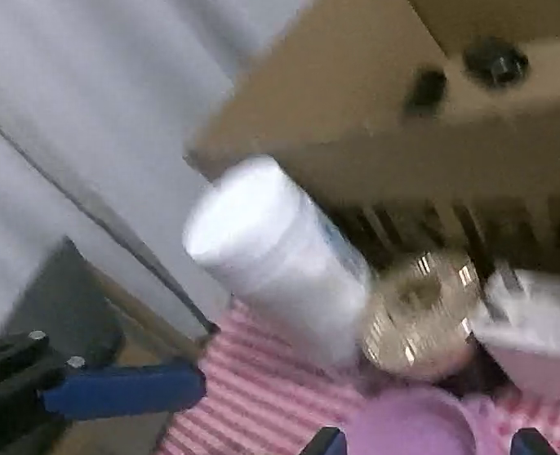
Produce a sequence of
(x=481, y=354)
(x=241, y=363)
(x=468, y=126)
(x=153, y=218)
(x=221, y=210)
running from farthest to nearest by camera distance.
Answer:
1. (x=153, y=218)
2. (x=241, y=363)
3. (x=221, y=210)
4. (x=481, y=354)
5. (x=468, y=126)

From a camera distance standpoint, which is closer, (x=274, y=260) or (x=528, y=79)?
(x=274, y=260)

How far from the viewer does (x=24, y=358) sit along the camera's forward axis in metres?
0.216

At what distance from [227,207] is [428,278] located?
0.087m

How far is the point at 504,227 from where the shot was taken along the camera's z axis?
0.700 ft

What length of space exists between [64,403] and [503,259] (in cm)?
17.4

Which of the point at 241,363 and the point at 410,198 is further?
the point at 241,363

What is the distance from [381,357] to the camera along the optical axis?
23.3 centimetres

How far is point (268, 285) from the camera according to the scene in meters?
0.236

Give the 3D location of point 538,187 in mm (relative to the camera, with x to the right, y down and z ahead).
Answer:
(82, -14, 185)

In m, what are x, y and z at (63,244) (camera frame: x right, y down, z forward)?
(-0.365, 0.019, 0.977)

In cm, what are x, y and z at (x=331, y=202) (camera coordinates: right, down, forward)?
(2.2, -1.1, 26.2)

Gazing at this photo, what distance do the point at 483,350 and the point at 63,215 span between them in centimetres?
100.6

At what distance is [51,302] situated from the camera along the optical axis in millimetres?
864

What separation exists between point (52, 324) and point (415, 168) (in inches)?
28.04

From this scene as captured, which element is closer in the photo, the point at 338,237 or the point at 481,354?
the point at 481,354

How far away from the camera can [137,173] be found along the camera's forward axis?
117.7cm

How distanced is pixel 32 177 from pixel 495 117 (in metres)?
1.031

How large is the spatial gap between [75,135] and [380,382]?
3.178 feet

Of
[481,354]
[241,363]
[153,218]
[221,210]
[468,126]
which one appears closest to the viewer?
[468,126]

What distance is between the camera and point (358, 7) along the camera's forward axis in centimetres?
38.1

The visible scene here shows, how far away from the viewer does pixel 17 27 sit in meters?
1.023

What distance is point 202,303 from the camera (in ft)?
4.061
